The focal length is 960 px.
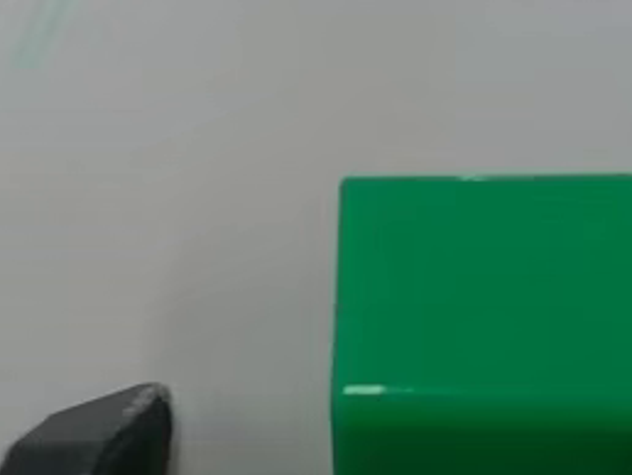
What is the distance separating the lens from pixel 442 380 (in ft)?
0.258

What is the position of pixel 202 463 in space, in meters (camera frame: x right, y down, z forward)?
(-0.012, 0.025, 0.103)

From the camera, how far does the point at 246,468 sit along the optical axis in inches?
4.03

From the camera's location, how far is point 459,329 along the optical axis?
8.2 centimetres

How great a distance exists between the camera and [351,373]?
79 millimetres

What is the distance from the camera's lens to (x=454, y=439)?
0.079 m

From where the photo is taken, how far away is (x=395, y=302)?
8.5 cm

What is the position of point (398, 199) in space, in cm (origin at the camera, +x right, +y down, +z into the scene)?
(0.8, -0.4, 9.5)

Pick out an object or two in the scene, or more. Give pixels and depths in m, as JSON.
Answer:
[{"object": "green block", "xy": [508, 370], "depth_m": 0.079}]

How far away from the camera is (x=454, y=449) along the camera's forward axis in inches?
3.15

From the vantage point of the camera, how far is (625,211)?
9.3 cm

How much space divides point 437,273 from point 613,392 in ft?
0.063
